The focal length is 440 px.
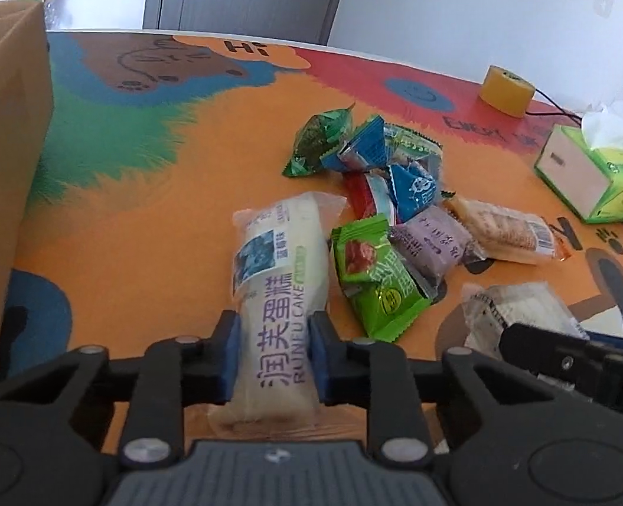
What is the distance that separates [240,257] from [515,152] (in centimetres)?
42.3

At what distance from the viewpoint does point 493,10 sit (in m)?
1.033

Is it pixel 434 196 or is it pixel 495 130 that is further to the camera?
pixel 495 130

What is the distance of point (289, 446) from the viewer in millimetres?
63

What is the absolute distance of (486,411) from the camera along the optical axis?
72 mm

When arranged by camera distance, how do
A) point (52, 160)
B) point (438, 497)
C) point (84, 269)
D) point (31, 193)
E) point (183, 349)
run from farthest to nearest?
point (52, 160)
point (31, 193)
point (84, 269)
point (183, 349)
point (438, 497)

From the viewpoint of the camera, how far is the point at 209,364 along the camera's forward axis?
103 mm

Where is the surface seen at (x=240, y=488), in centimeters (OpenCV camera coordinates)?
(-0.9, 3.2, 5.4)

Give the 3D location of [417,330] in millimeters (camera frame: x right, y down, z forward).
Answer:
(56, 41, 228)

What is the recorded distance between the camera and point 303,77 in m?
0.454

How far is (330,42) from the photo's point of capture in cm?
193.9

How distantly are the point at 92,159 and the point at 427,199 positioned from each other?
0.222 metres

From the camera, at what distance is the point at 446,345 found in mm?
224

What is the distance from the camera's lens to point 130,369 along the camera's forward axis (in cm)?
9.4

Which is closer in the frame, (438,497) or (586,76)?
(438,497)

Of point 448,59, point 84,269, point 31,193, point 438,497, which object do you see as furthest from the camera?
point 448,59

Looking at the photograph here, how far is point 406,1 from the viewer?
4.536 feet

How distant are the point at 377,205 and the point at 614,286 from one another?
241mm

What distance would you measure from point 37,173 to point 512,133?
1.759ft

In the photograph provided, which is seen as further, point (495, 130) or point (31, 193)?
point (495, 130)

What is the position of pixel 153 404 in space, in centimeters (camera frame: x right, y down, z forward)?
(-2.8, 2.8, 7.3)

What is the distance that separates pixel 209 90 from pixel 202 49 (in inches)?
4.68

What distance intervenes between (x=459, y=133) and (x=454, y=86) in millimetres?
191
